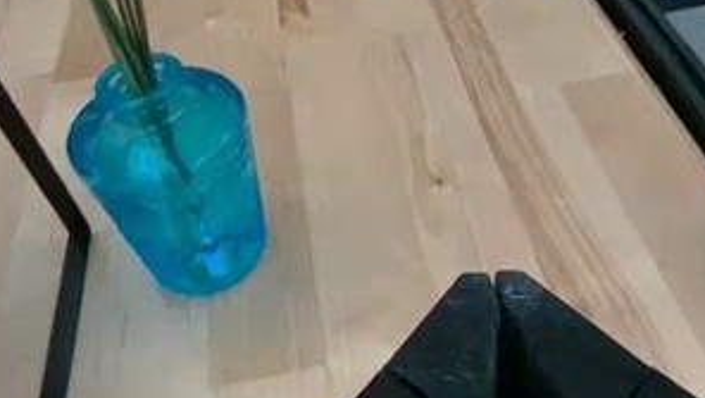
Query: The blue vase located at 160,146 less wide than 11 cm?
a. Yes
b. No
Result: a. Yes
